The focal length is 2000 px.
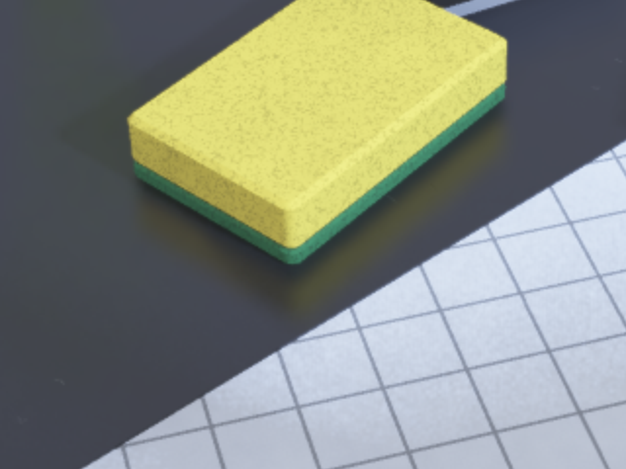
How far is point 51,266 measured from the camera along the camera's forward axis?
62.2 centimetres

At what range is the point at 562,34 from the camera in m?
0.700

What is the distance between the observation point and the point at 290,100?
0.638m

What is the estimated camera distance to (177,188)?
0.638 meters
